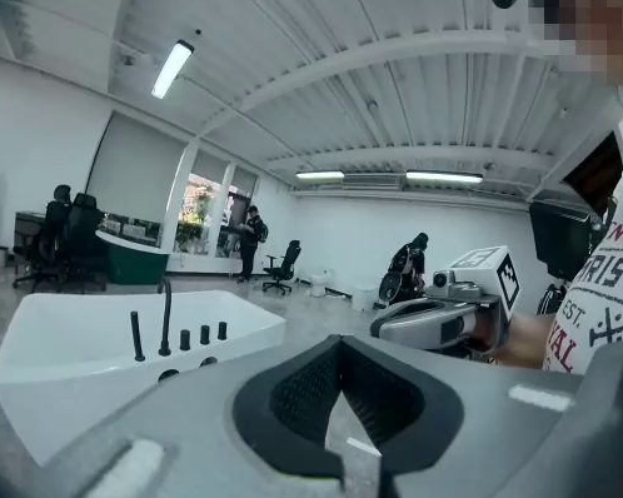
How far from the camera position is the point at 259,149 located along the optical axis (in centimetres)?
379.1

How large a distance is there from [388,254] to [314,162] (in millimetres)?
2560

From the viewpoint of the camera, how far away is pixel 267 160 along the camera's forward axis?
432.5cm

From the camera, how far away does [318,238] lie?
5074 mm

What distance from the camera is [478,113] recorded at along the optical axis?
1.318 meters

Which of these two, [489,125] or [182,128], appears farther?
[182,128]

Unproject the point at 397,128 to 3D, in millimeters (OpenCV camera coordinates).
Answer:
(1134, -1665, 2141)

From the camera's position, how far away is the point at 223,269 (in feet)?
14.032

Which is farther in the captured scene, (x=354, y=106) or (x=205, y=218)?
(x=205, y=218)

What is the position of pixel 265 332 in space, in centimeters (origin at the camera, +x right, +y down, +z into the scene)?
(-28.6, 50.8, 110.4)

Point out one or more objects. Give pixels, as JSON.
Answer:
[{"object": "tub", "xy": [71, 355]}]

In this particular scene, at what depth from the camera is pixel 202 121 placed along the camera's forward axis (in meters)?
2.876

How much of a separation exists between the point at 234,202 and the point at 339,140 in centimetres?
280.6

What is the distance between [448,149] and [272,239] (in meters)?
4.504

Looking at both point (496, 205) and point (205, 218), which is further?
point (205, 218)

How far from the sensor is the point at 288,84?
164.3cm

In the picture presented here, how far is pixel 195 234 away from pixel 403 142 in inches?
167.51

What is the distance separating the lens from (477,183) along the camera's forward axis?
8.906 ft
